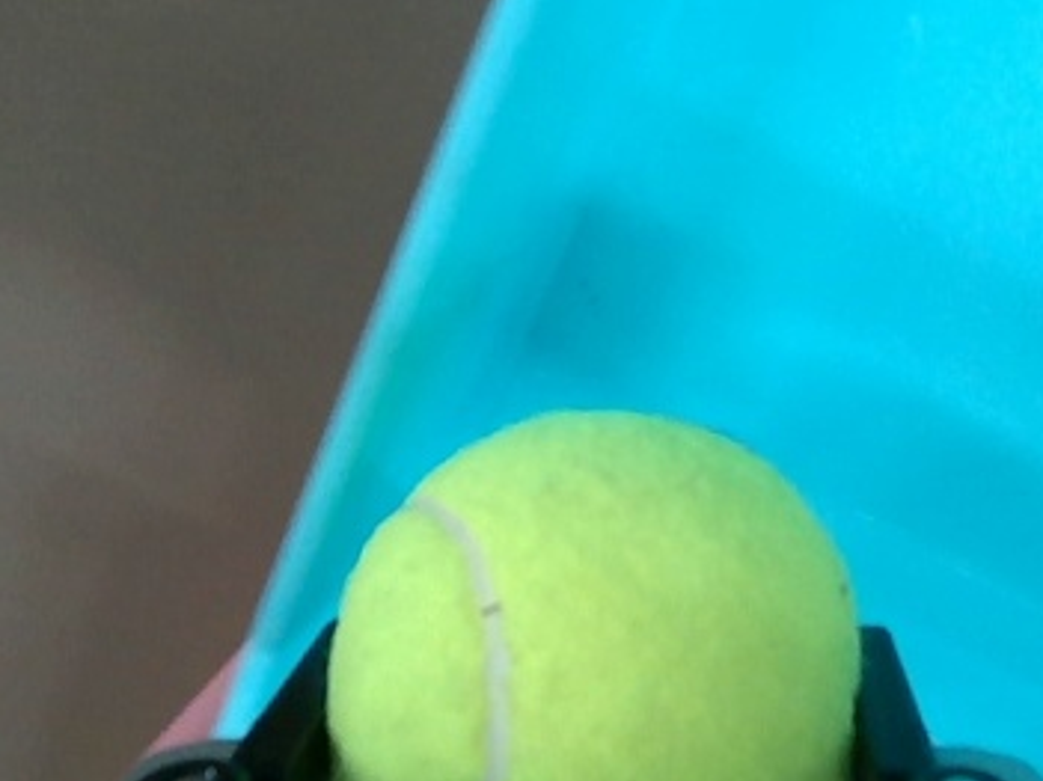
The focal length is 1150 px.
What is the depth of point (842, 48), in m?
0.231
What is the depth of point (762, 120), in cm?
23.8
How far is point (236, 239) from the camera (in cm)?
25.9
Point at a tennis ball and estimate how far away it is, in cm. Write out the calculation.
Pixel: (595, 672)
Edge pixels: (331, 691), (854, 691)
Apparent span = 854 - 331 = 523 px
Physical span ~ 5.9 cm
Depth = focal length * physical span / apparent span = 1150 * 5.9 / 523 = 13.0 cm
